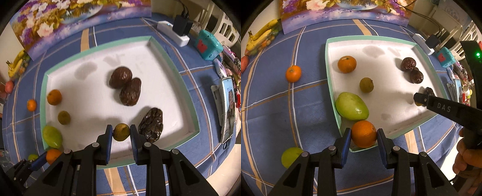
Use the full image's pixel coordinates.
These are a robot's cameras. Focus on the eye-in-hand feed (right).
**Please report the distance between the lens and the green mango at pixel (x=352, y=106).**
12 centimeters

